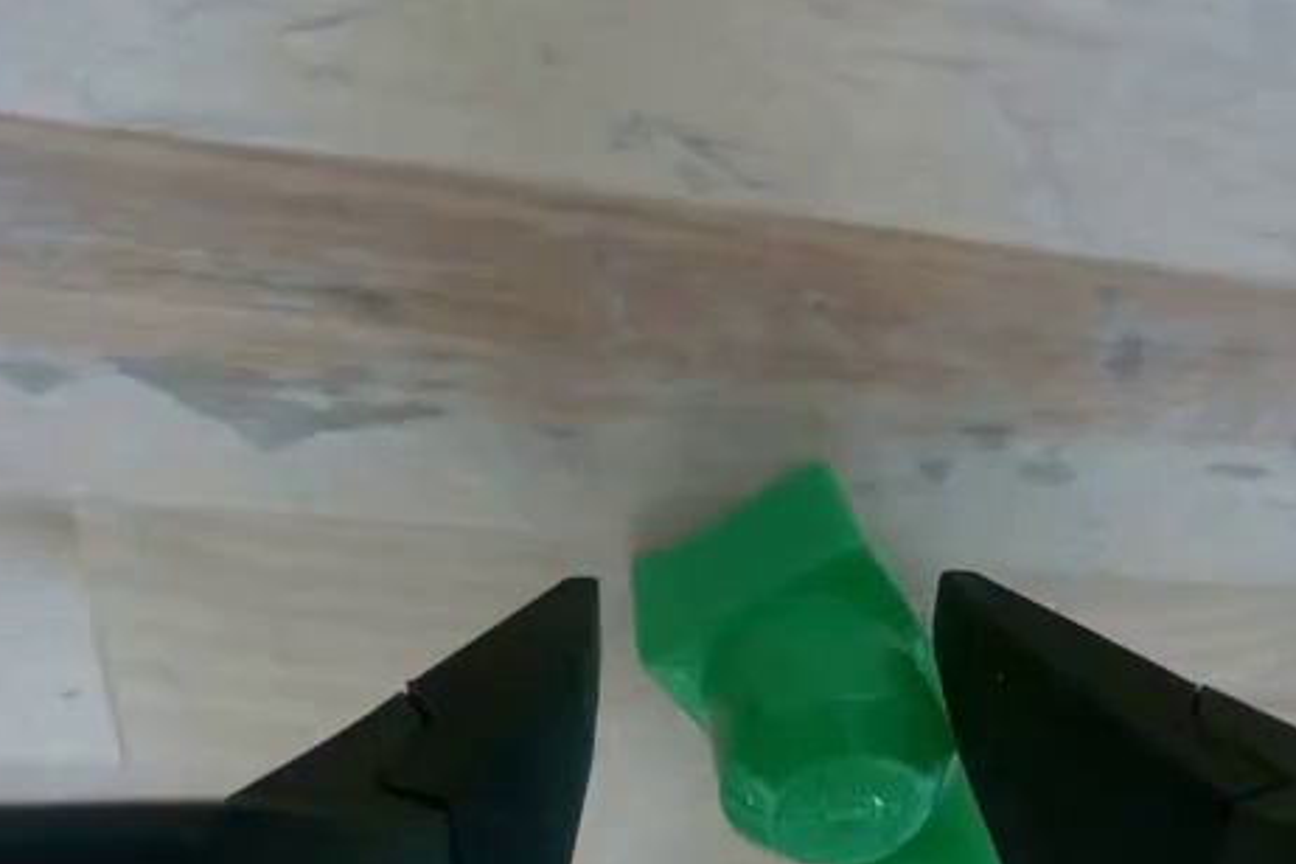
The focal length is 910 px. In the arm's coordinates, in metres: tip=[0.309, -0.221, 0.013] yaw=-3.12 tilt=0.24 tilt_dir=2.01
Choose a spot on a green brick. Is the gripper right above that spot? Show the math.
Green brick: at (812, 702)
Where the gripper would land: (764, 602)
Gap right in the image ≈ 0.002 m
Gap up in the image ≈ -0.001 m
Image right, in the arm's axes = (cos(yaw), sin(yaw)) = (cos(-3.12), sin(-3.12)) = (-1.000, -0.022)
Image up, in the arm's axes = (-sin(yaw), cos(yaw)) = (0.022, -1.000)
Move = gap right × image right + gap up × image up = 0.002 × (-1.000, -0.022) + (-0.001) × (0.022, -1.000) = (-0.002, 0.001) m
Target = tip + move = (0.309, -0.221) + (-0.002, 0.001) = (0.307, -0.220) m
Length of the move = √((-0.002)² + 0.001²) = 0.002 m
Lined up (within 0.02 m)? 0.002 < 0.02, so yes
